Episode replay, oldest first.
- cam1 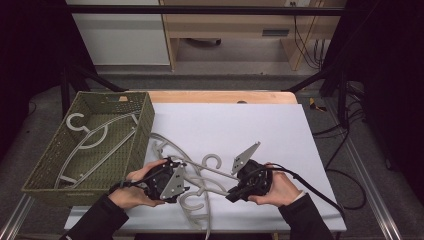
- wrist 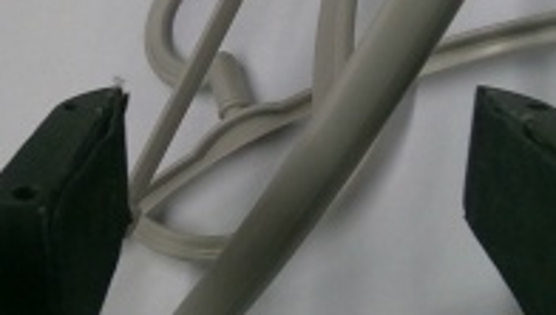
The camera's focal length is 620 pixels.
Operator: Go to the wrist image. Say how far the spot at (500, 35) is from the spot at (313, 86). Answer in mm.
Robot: about 65 mm
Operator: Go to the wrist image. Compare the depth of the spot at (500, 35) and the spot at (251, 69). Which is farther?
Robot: the spot at (251, 69)
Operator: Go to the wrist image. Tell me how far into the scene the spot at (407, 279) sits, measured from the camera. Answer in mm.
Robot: about 200 mm
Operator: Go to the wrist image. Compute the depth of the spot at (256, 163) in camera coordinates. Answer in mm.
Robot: about 232 mm
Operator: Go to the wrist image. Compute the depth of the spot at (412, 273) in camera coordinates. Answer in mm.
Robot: about 200 mm
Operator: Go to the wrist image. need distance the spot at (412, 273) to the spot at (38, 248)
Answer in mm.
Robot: about 149 mm
